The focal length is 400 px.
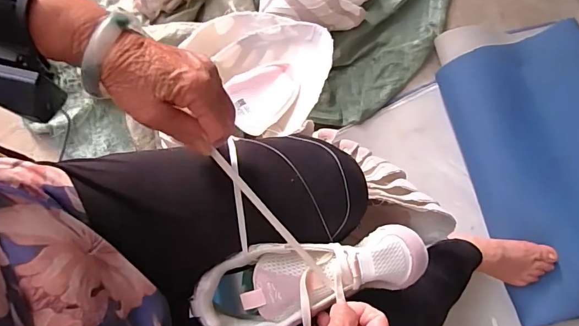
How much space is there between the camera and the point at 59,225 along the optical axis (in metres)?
0.32

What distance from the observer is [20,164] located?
1.204ft

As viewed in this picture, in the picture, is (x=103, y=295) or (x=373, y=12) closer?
(x=103, y=295)

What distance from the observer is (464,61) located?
2.557 feet

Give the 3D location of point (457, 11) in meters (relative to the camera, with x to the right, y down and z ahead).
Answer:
(0.388, -0.346, 0.926)

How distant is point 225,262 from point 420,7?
2.521 ft

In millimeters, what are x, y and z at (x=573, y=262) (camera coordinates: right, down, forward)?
(511, 178, 677)

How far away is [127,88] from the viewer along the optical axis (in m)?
0.30

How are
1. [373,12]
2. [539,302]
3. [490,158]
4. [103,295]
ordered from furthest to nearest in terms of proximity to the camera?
[373,12] → [490,158] → [539,302] → [103,295]

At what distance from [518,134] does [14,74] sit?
31.49 inches

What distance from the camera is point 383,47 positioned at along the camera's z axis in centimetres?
87.8

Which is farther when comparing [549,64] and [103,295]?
[549,64]

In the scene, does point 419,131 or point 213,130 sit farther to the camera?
point 419,131

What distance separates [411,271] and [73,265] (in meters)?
0.30

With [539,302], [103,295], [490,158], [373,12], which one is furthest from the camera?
[373,12]

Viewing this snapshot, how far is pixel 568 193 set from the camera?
72.8 cm

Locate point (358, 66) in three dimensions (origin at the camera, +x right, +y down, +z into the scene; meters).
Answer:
(0.151, -0.206, 0.878)

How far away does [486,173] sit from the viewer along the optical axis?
779mm

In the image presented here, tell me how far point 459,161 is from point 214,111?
629 millimetres

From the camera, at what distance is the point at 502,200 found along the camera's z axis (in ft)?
2.48

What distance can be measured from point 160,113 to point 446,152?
2.170 ft

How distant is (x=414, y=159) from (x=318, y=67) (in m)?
0.36

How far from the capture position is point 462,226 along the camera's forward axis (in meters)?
0.78
